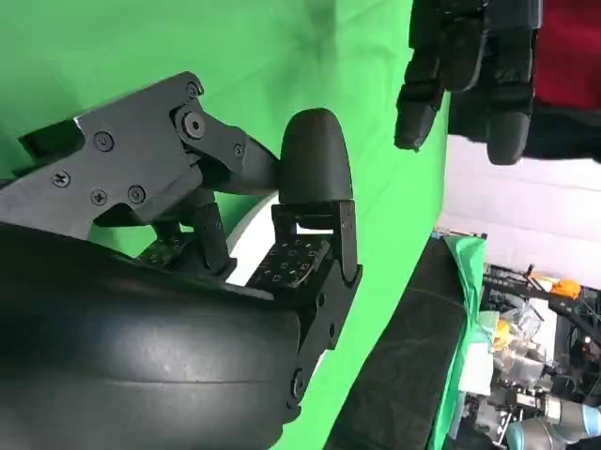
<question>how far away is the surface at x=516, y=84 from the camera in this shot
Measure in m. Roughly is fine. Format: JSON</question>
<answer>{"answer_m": 0.23}</answer>
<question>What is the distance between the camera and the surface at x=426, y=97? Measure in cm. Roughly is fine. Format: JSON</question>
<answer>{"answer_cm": 25}</answer>
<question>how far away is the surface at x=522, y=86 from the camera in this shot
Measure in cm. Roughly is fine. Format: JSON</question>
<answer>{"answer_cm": 23}</answer>
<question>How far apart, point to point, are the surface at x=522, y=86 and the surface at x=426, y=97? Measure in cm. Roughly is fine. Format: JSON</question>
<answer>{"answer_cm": 6}</answer>
